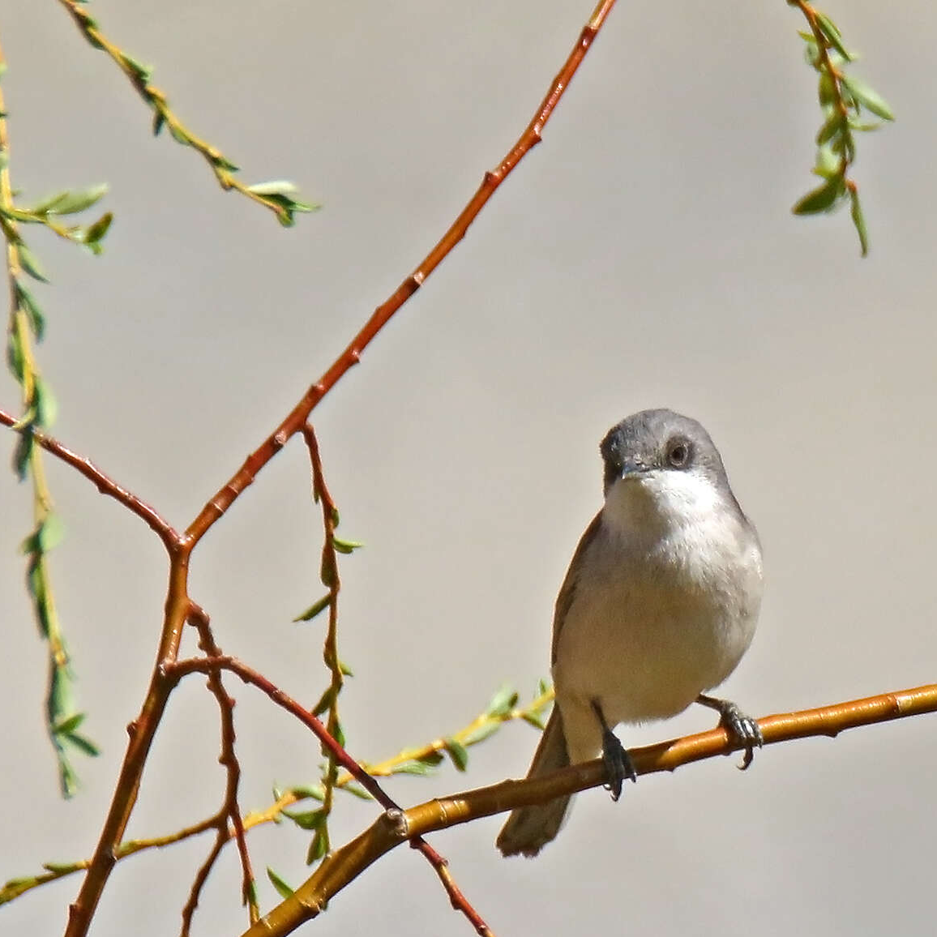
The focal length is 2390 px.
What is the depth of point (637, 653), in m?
0.574
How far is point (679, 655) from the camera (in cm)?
57.1
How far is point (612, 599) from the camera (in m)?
0.578
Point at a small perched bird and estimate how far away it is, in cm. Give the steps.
Location: (645, 608)
Edge pixels: (538, 851), (703, 429)
Size in pixels = sqrt((703 - 538)**2 + (851 - 429)**2) = 453 px
Physical size ~ 11.0 cm
Distance = focal length * physical size / size in pixels = 2390 * 11.0 / 453 = 58.0 cm
